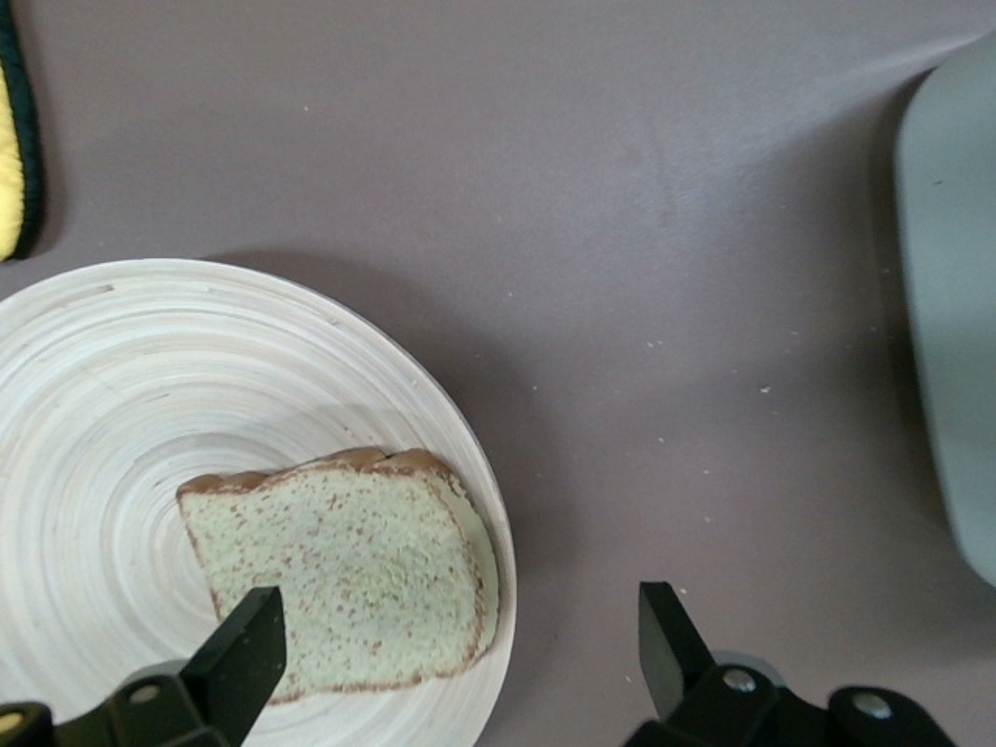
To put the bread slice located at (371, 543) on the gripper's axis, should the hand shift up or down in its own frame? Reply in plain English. To aim directly at the bread slice located at (371, 543), the end effector must shift, in its own frame, down.
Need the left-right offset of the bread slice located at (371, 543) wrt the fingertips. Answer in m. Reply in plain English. I need to move sideways to line up with the bread slice located at (371, 543), and the move is 0.046 m to the left.
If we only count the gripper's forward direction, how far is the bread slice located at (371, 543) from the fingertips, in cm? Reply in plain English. The remaining forward travel before the fingers are even with the bread slice located at (371, 543) is 10.3 cm.
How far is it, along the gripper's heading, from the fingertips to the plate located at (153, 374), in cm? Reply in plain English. Moving straight along its axis, the tool tip reaches the level of the plate located at (153, 374) after 13.1 cm.
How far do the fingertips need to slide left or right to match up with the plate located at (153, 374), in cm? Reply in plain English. Measured sideways from the fingers, the position of the plate located at (153, 374) is 15.5 cm to the left.
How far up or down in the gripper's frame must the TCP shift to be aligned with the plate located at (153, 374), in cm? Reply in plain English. The up/down offset of the plate located at (153, 374) from the tool axis, in the gripper's own frame, is 4.6 cm up.
